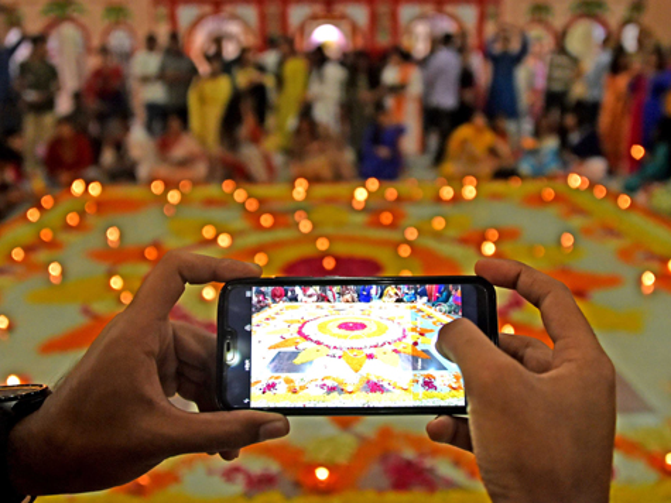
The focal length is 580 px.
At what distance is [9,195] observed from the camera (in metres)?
4.71

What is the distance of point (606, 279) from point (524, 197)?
1.82m

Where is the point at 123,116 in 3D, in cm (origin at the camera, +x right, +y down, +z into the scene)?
(-256, -163, 715)

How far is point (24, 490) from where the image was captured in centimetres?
87

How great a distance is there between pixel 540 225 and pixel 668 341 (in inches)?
65.9

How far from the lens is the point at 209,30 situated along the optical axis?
38.0 feet

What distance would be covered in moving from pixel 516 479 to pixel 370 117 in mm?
6693

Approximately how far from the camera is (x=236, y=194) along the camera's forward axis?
4893 millimetres

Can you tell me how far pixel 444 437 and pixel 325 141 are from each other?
16.6 feet

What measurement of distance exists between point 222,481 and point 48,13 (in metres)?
8.63

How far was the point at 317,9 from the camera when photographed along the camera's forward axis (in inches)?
352

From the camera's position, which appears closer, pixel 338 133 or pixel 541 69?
pixel 338 133

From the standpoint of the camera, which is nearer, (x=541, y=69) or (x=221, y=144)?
(x=221, y=144)

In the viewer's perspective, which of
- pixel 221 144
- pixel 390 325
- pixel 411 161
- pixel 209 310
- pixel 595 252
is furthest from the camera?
pixel 411 161

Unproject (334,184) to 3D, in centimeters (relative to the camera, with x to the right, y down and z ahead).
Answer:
(-1, -60, 523)

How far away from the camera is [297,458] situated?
1710 millimetres

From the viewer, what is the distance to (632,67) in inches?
266

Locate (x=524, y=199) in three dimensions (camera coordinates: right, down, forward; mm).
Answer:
(1537, -419, 4660)

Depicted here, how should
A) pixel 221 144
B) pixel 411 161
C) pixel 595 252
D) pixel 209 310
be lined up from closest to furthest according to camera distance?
1. pixel 209 310
2. pixel 595 252
3. pixel 221 144
4. pixel 411 161

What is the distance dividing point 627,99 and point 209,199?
4806 mm

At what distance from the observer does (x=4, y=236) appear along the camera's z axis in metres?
3.86

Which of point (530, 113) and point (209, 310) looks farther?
point (530, 113)

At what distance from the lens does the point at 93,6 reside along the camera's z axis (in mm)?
8491
